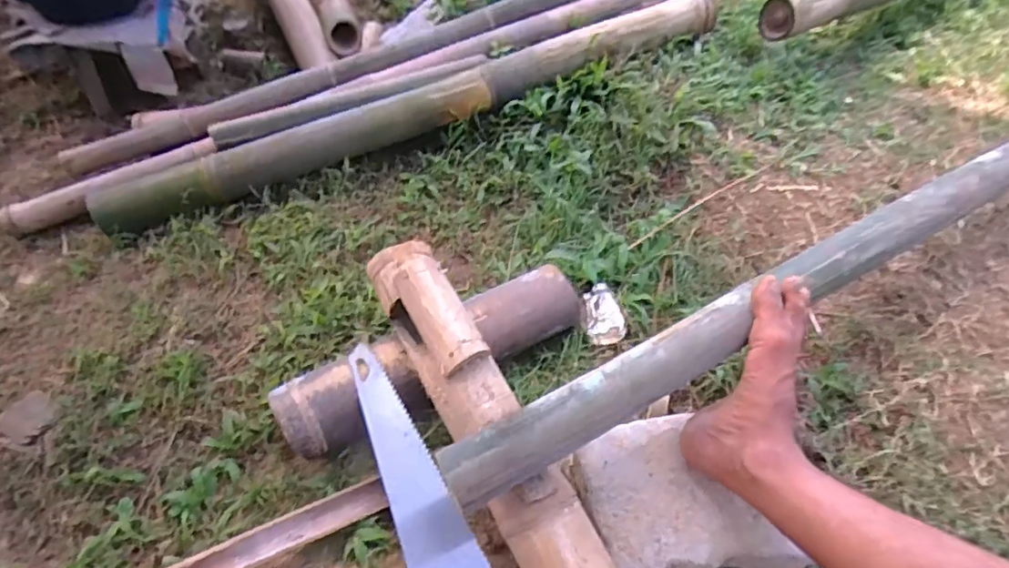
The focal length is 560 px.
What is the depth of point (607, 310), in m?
0.872
